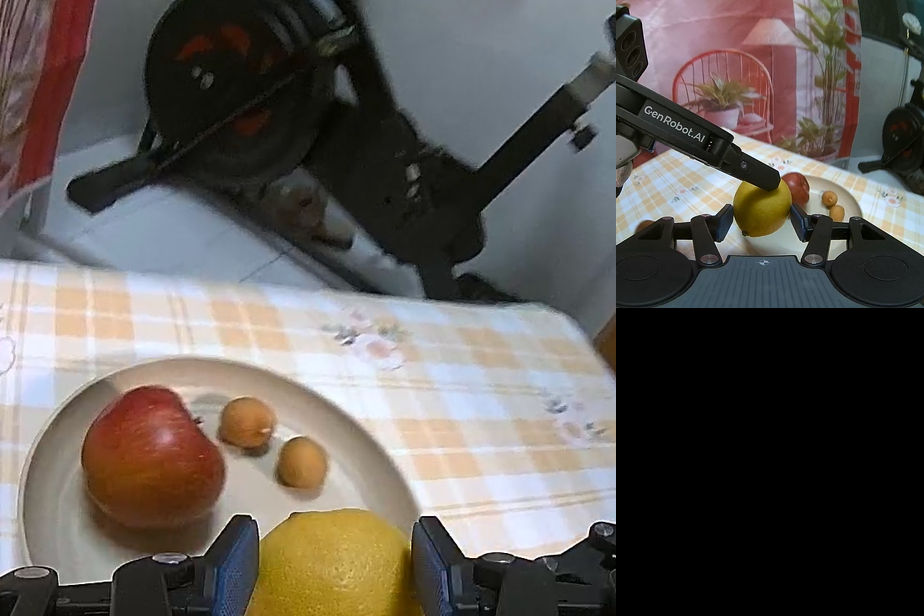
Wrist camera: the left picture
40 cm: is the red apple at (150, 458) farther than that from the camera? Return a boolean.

false

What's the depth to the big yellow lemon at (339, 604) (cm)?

13.9 cm

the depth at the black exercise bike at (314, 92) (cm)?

119.6 cm

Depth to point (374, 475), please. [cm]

33.2 cm

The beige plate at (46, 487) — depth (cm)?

25.6 cm

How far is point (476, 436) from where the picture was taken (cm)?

41.4 cm

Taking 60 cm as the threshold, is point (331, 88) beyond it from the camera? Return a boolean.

true

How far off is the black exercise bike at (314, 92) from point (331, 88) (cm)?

3.6 cm

